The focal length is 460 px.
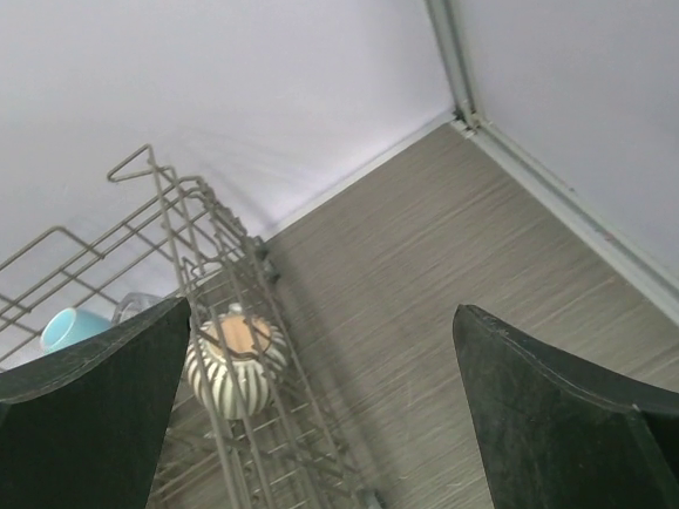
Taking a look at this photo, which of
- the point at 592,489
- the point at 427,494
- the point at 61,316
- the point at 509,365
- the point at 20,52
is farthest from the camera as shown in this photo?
the point at 61,316

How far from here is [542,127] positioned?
20.15 inches

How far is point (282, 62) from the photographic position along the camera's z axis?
1.804 ft

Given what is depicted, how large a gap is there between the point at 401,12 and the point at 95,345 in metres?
0.58

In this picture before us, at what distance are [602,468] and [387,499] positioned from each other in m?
0.41

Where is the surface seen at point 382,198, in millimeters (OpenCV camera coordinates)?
(59, -76, 629)

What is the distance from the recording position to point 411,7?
56.4 cm

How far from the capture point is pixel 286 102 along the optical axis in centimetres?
58.6

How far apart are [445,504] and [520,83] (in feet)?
1.43

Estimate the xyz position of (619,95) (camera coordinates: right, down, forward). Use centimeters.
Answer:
(22.4, -12.7, 37.1)

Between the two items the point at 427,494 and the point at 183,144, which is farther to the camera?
the point at 183,144

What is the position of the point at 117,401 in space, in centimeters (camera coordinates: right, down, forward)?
(-4.8, 3.2, 9.8)

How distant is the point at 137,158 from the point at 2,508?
1.804 feet

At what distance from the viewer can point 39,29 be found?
1.433ft

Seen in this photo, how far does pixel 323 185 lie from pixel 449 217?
208 millimetres

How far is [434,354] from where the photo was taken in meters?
0.48

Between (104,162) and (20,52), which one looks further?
(104,162)

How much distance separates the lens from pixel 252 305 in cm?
59.9

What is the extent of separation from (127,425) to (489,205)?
1.687 ft

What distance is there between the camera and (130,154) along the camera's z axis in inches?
21.67

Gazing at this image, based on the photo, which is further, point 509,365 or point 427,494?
point 427,494

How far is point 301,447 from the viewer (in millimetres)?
484

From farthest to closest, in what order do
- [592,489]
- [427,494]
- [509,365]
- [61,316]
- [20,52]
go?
[61,316] > [20,52] > [427,494] > [509,365] > [592,489]
